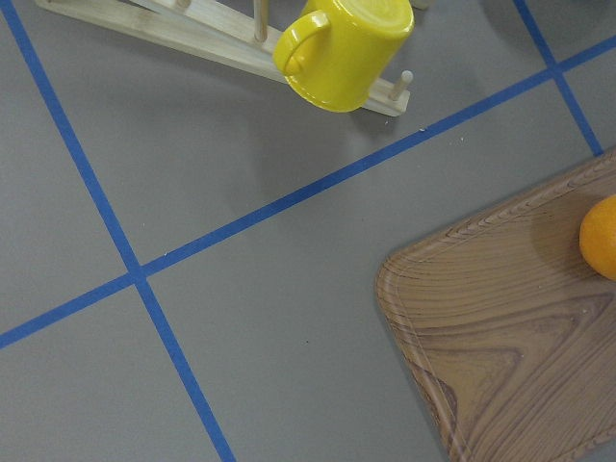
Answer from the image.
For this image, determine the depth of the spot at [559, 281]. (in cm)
The spot at [559, 281] sits about 37.0 centimeters away.
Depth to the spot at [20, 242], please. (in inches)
Looks like 13.7 inches.
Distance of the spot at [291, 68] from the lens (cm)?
Somewhere near 29.3 centimeters.
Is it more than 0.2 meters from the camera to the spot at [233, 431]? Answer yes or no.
yes
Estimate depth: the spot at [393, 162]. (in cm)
That's 37.8 centimeters.
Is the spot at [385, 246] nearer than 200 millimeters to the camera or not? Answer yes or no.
no
